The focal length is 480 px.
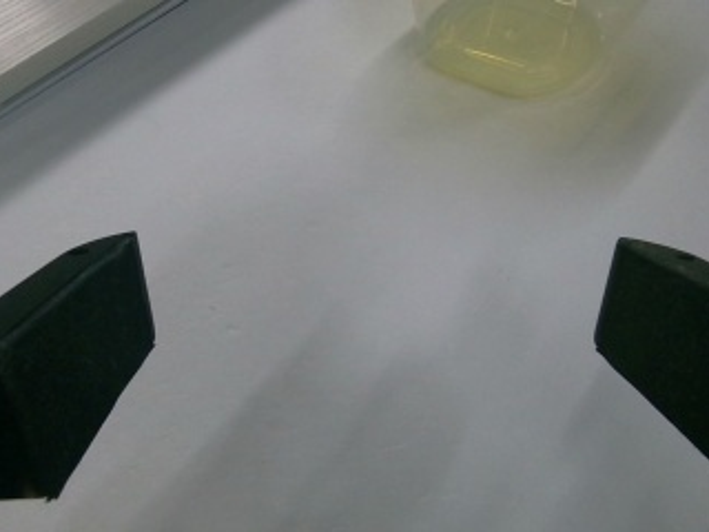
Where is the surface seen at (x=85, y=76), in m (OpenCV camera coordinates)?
(-0.115, -0.081, 0.202)

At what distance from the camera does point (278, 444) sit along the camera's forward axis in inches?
4.90

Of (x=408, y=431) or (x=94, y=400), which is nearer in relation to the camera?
(x=94, y=400)

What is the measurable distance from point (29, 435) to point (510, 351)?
0.113 meters

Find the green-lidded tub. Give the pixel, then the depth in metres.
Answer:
(515, 43), 0.199 metres

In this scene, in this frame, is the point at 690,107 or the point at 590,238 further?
the point at 690,107

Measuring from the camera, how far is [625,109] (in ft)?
0.587

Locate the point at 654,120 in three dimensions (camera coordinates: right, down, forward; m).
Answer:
(0.109, -0.053, 0.176)

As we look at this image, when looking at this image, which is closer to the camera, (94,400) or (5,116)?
(94,400)

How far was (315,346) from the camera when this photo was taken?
0.451ft

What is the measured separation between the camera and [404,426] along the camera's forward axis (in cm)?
12.6

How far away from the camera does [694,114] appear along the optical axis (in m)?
0.177

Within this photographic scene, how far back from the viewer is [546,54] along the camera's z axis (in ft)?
0.639

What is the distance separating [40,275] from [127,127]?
13.2 cm

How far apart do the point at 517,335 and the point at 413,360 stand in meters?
0.030

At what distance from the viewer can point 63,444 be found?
0.066 m

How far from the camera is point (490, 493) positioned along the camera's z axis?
4.61 inches

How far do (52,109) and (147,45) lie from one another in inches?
1.96
